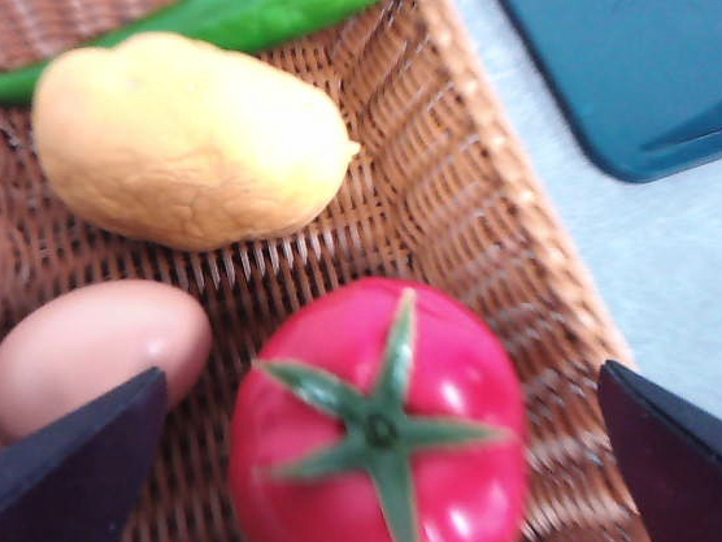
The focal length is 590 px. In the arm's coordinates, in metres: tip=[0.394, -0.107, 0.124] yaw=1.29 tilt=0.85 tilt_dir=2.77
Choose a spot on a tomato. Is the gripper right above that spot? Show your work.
Tomato: at (383, 425)
Spot straight below the gripper: (383, 395)
Error right in the picture ≈ 0.000 m
Error up in the picture ≈ -0.006 m
Picture right, in the arm's axes = (cos(yaw), sin(yaw)) = (cos(1.29), sin(1.29)) = (0.277, 0.961)
Picture up, in the arm's axes = (-sin(yaw), cos(yaw)) = (-0.961, 0.277)
Move = error right × picture right + error up × picture up = 0.000 × (0.277, 0.961) + (-0.006) × (-0.961, 0.277) = (0.006, -0.002) m
Goal = tip + move = (0.394, -0.107) + (0.006, -0.002) = (0.400, -0.109) m
Distance to move = √(0.006² + (-0.002)²) = 0.006 m
Lined up (within 0.02 m)? 0.006 < 0.02, so yes
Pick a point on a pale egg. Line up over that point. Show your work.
Pale egg: at (96, 350)
Spot straight below the gripper: (383, 395)
Error right in the picture ≈ -0.076 m
Error up in the picture ≈ 0.018 m
Picture right, in the arm's axes = (cos(yaw), sin(yaw)) = (cos(1.29), sin(1.29)) = (0.277, 0.961)
Picture up, in the arm's axes = (-sin(yaw), cos(yaw)) = (-0.961, 0.277)
Move = error right × picture right + error up × picture up = -0.076 × (0.277, 0.961) + 0.018 × (-0.961, 0.277) = (-0.038, -0.068) m
Goal = tip + move = (0.394, -0.107) + (-0.038, -0.068) = (0.356, -0.175) m
Distance to move = √((-0.038)² + (-0.068)²) = 0.078 m
Lined up already (within 0.02 m)? 0.078 ≥ 0.02, so no
